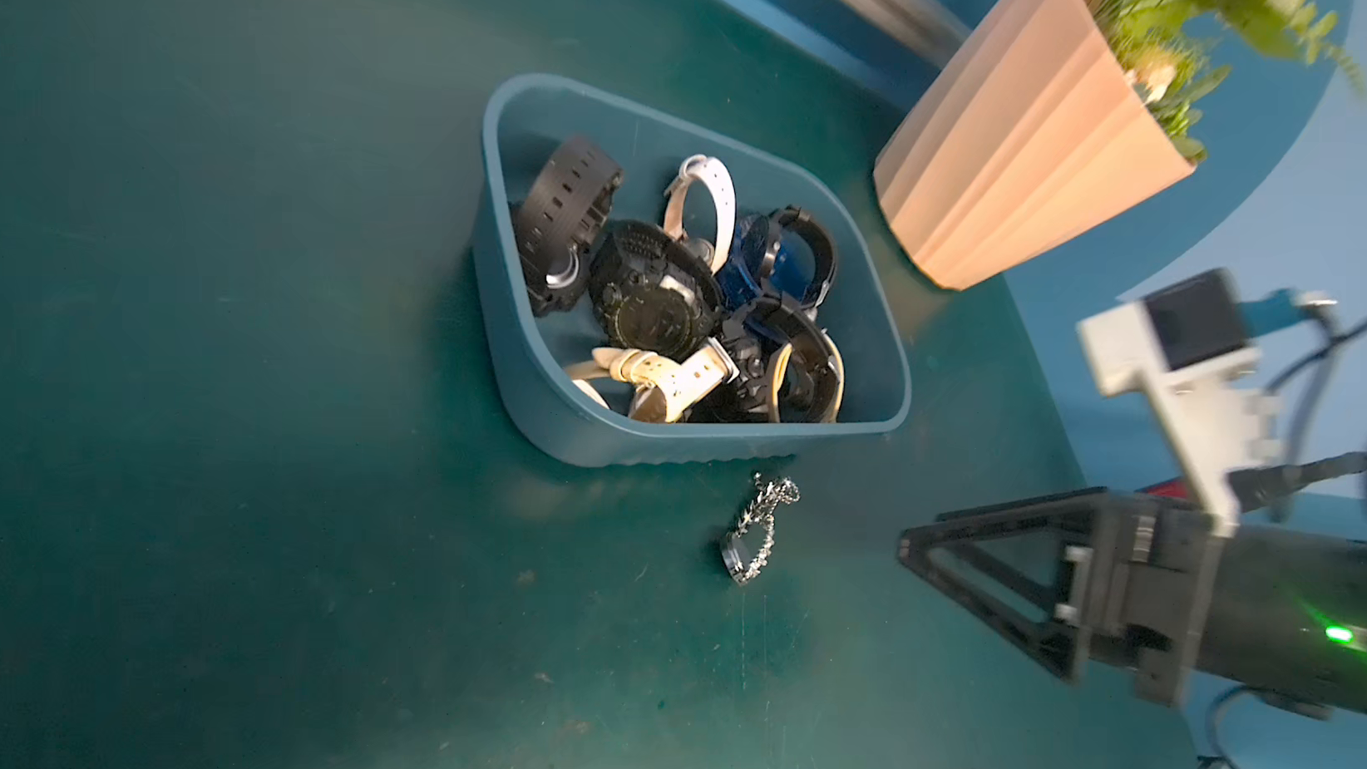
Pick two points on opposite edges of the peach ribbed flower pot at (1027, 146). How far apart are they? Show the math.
Real span: about 17.0 cm
Edges: (959, 51), (1065, 239)
Span in pixels = sqrt((1065 - 959)^2 + (239 - 51)^2) = 216 px
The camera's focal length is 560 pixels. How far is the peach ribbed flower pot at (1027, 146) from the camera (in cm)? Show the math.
Distance = focal length * real span / span in pixels = 560 * 17.0 / 216 = 44.1 cm
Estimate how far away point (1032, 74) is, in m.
0.400
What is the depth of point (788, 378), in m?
0.322
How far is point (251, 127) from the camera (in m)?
0.229
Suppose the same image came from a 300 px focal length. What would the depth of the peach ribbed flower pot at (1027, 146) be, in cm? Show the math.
Distance = focal length * real span / span in pixels = 300 * 17.0 / 216 = 23.6 cm
